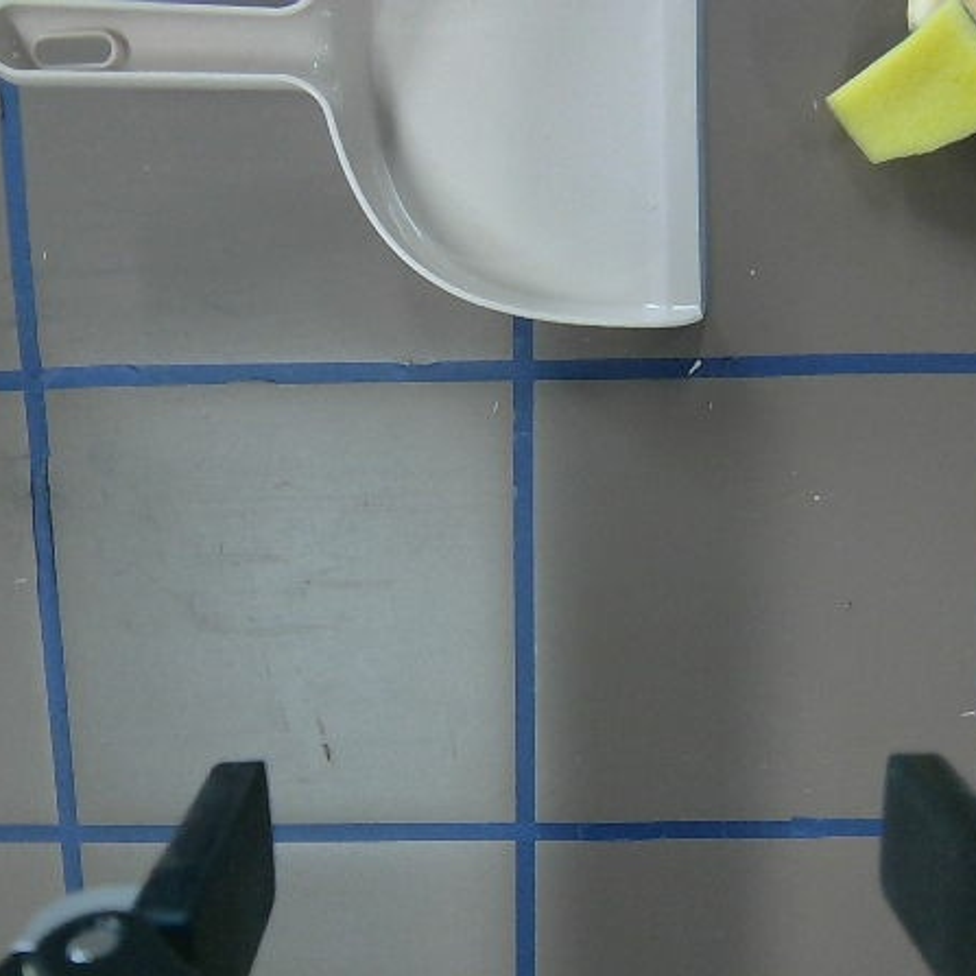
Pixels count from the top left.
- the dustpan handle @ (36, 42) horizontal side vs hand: Left
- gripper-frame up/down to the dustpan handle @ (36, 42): 17.1 cm up
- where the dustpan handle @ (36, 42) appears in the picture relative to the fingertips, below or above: Above
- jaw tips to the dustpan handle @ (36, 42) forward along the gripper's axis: 26.8 cm
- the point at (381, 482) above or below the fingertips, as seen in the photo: Above
